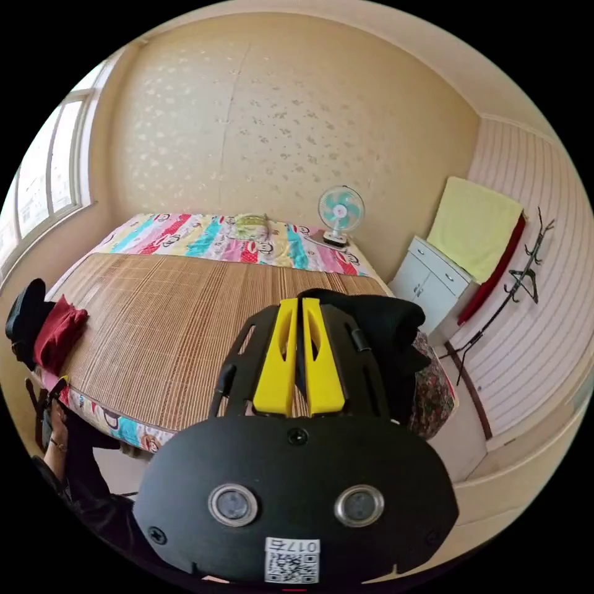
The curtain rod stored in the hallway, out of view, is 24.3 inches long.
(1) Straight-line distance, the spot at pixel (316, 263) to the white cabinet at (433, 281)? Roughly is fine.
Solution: 1.3 m
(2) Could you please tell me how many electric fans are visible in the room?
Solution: There is one electric fan visible.
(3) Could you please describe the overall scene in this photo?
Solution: This is a wide fisheye view of a bedroom with patterned wallpaper, a window on the left and a large bed in the middle. Dark and red fabric items lie around the edges of the bed, and furniture stands against the wall on the right. A black gripper with yellow jaws fills the foreground, and part of a person is visible at the lower left.
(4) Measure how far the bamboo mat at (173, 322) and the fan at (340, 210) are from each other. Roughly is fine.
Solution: 1.3 m
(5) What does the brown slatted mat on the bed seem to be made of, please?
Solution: It seems to be made of bamboo.
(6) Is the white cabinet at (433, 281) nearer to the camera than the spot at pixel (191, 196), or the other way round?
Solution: the spot at pixel (191, 196)
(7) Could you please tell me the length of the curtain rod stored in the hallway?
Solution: The curtain rod is 24.3 inches long.
